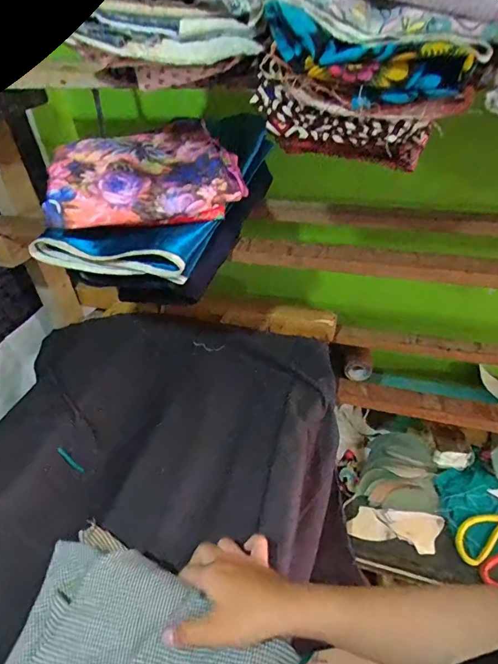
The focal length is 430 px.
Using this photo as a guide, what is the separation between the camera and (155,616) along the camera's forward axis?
16.21 inches

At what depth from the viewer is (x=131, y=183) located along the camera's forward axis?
0.531 m

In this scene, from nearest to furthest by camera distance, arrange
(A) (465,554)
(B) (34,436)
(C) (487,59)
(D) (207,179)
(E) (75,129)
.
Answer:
1. (C) (487,59)
2. (D) (207,179)
3. (B) (34,436)
4. (A) (465,554)
5. (E) (75,129)

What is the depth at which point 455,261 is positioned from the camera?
51.1 centimetres

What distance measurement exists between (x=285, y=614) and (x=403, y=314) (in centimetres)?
77.4

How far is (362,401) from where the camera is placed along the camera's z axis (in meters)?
0.674

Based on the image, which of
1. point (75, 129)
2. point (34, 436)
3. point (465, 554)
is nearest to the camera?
point (34, 436)

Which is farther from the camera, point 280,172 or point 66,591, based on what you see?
point 280,172

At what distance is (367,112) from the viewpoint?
393mm

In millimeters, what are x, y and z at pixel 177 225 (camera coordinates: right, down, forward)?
(-92, -136, 552)

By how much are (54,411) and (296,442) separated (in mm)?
372

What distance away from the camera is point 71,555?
47.2cm

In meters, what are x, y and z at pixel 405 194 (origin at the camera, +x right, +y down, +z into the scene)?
(0.304, -0.268, 0.839)

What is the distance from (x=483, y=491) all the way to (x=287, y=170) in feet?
2.524

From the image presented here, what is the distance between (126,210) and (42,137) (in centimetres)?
52.9

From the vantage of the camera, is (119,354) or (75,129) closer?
(119,354)

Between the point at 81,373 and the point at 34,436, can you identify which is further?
the point at 81,373

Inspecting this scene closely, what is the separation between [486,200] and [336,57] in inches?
18.39

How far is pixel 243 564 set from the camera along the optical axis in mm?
423

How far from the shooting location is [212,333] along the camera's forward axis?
767 mm

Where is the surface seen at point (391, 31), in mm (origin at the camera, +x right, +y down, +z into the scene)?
(118, -248, 352)

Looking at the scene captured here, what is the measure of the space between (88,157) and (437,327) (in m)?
0.823

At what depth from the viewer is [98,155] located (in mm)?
573
